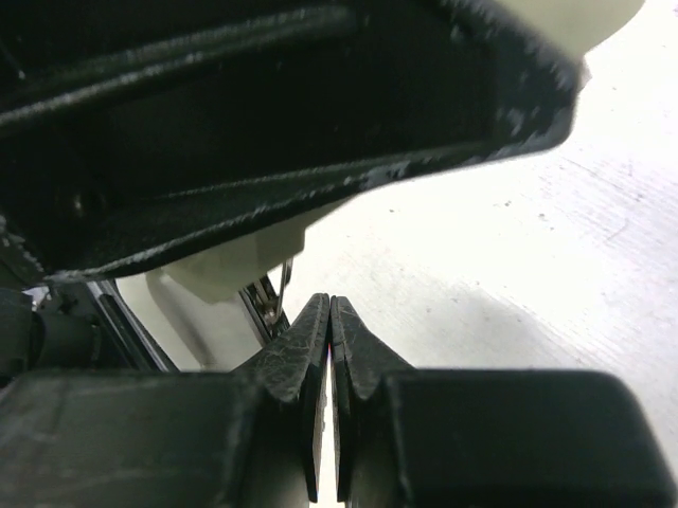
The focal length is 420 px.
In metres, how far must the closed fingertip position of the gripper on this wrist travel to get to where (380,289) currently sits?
0.171

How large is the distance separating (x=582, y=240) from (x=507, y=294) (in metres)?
0.058

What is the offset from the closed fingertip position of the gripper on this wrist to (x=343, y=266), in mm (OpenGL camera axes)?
(8, 8, -184)

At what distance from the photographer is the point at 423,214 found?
0.317 m

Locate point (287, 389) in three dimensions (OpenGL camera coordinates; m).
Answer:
(-0.008, -0.023, -0.068)

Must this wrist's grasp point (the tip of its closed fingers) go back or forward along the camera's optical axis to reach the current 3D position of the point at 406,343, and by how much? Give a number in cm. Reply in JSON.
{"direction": "forward", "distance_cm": 14.8}

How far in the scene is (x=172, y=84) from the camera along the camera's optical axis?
5.1cm

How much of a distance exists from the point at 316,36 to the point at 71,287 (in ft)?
1.629

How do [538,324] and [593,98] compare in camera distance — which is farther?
[593,98]

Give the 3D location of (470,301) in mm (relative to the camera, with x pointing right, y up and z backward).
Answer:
(92, -33, -287)

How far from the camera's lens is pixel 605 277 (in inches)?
10.10

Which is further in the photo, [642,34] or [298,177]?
[642,34]

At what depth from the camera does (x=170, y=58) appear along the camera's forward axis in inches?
1.94

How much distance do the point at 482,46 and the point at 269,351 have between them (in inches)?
2.80

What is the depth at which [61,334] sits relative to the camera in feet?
1.242

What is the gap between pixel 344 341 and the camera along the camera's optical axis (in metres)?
0.100

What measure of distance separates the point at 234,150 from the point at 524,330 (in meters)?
0.256

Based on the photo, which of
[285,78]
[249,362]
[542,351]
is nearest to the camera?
[285,78]

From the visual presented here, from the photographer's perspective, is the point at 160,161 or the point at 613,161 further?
the point at 613,161

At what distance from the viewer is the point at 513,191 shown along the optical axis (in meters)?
0.294

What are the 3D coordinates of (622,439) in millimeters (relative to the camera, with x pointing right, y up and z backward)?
(21, -14, -30)

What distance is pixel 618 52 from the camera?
287mm

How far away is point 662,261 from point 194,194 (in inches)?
11.17

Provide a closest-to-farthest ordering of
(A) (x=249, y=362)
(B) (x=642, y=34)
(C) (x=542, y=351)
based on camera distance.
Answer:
(A) (x=249, y=362) < (C) (x=542, y=351) < (B) (x=642, y=34)

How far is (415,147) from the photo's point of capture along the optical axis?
61 millimetres

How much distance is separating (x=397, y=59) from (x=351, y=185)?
0.060 feet

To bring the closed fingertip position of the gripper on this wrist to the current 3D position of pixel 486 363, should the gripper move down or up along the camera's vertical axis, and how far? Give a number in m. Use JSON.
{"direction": "down", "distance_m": 0.054}
